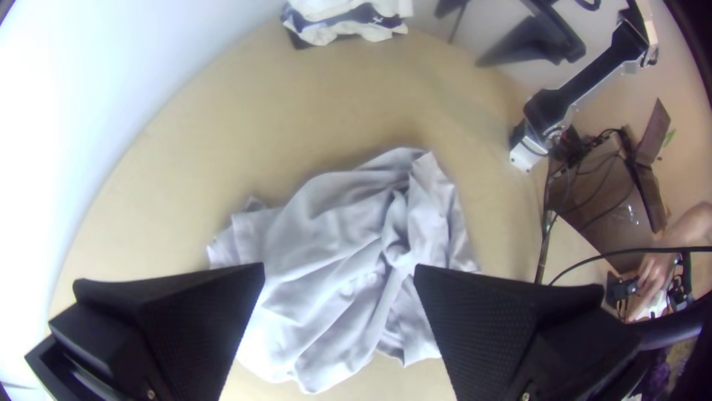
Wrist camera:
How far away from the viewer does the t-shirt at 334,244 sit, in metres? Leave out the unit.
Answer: 0.246
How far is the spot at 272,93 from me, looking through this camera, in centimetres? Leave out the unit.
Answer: 42.6
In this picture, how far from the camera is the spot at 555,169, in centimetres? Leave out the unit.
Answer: 39.2
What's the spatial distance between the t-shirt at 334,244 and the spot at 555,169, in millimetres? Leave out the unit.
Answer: 498
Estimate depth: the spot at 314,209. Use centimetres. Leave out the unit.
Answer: 29.0
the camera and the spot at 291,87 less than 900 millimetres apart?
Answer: Yes.
